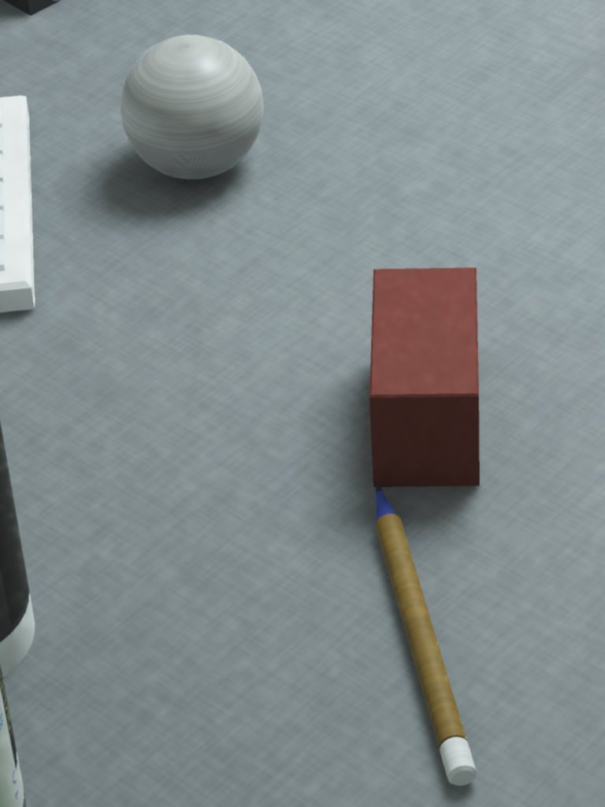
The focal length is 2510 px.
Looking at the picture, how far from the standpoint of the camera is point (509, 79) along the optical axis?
1048 millimetres

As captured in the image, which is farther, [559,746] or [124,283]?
[124,283]

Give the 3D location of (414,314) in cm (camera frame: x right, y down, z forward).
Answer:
(3.9, -3.1, 86.5)

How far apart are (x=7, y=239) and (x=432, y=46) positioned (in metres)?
0.222

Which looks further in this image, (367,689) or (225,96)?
(225,96)

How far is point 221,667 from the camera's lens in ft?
2.622

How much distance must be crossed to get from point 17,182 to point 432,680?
309 mm

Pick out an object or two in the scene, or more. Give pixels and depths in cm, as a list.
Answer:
- ball [191,107]: 96.5 cm

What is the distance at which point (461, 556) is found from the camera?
832mm

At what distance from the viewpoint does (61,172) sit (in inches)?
39.90

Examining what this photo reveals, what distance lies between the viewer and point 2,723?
0.711 m

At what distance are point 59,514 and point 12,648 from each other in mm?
72

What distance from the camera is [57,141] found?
3.380ft

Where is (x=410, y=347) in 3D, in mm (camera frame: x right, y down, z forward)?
(36, -19, 851)

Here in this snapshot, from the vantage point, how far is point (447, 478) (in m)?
0.856

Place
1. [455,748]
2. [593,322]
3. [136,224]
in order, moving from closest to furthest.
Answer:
[455,748]
[593,322]
[136,224]

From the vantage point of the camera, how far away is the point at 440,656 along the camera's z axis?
2.588ft

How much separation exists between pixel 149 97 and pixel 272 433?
0.530 ft
